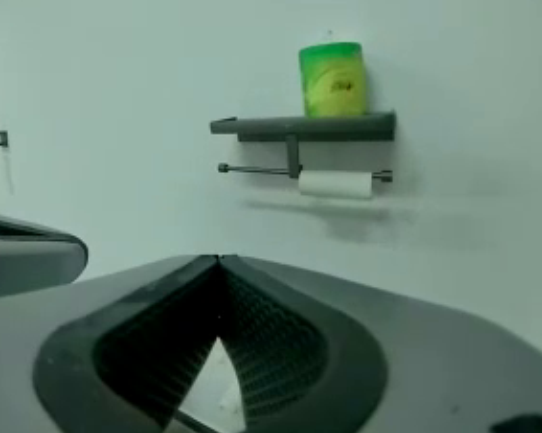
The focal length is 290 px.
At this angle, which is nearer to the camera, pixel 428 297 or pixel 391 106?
pixel 391 106

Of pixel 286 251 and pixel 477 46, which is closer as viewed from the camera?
pixel 477 46

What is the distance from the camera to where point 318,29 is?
0.408m

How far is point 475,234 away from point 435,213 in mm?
72

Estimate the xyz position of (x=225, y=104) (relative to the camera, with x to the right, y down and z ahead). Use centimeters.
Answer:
(-8.7, -21.5, 52.9)

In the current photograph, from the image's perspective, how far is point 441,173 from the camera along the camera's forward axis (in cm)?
42.2

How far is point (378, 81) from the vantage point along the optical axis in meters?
0.406

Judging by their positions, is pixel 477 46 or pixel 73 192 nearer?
pixel 477 46

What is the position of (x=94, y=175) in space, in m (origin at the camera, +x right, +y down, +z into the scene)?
(-0.545, -0.100, 0.800)

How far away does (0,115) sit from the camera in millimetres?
1112

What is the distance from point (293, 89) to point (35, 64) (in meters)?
1.111

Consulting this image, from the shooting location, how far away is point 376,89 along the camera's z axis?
0.412 m

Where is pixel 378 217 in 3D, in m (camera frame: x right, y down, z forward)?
(0.176, 0.007, 0.489)

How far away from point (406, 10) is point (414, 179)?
0.257 m

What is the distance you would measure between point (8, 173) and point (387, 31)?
1840mm

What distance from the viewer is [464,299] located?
473mm

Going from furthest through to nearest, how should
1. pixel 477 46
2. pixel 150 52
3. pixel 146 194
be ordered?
pixel 146 194 → pixel 150 52 → pixel 477 46

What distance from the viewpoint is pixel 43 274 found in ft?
0.444

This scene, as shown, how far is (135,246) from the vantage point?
0.804 metres

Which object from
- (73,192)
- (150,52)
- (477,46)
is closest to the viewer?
(477,46)

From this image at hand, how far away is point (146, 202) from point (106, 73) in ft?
1.249

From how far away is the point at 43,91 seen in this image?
0.828 m

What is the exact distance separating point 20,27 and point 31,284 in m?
1.486
